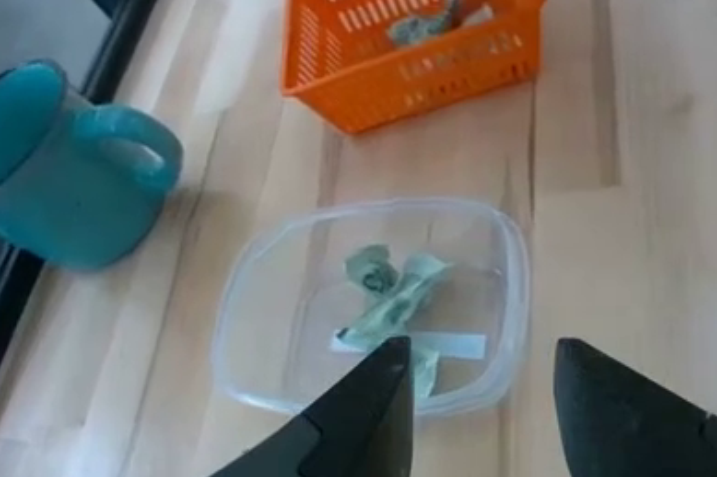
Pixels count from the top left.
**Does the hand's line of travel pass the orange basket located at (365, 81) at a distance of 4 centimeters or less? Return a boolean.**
False

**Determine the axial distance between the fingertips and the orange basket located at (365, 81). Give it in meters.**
I'd say 0.244 meters.

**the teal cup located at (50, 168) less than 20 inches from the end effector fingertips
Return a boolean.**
True

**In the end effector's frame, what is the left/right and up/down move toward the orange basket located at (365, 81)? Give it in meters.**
Move the gripper 0.047 meters to the left and 0.036 meters up.

